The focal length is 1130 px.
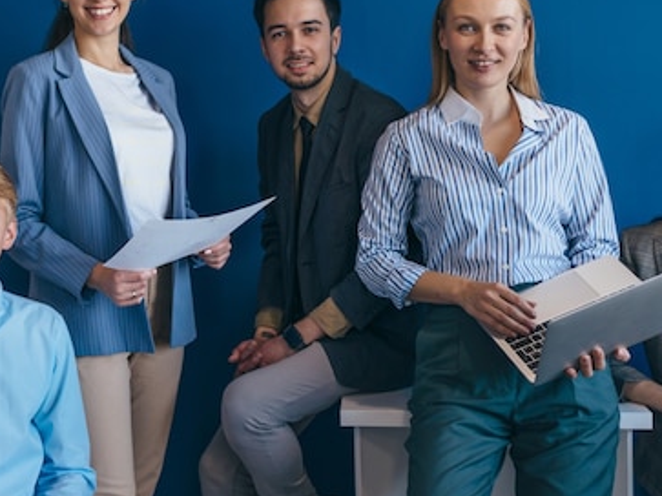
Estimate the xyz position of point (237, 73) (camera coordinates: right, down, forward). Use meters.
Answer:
(-0.24, -0.45, 2.91)

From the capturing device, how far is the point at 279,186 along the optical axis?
264 cm

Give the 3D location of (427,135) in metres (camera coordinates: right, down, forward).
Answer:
(0.20, -0.23, 2.31)

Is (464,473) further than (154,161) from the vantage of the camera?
No

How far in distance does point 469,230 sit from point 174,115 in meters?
0.77

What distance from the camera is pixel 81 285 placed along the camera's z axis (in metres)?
2.36

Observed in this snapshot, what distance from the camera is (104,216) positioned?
8.04 ft

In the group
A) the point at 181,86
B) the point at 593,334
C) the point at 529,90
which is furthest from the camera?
the point at 181,86

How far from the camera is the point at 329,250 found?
255cm

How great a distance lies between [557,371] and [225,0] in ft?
4.47

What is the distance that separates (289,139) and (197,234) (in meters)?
0.48

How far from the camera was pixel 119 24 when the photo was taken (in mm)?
2552

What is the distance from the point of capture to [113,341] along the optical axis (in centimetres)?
245

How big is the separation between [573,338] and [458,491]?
0.39 metres

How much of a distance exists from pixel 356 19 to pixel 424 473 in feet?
3.97

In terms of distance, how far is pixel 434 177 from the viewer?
2278 mm

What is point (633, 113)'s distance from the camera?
2777 millimetres

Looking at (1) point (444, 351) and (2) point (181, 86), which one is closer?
(1) point (444, 351)

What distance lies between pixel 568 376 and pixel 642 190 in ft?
2.76

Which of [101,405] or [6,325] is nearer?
[6,325]

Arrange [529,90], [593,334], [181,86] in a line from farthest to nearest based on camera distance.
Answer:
1. [181,86]
2. [529,90]
3. [593,334]

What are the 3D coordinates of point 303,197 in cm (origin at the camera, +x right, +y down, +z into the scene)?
(-6, -11, 257)

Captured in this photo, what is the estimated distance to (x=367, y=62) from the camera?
9.31 ft
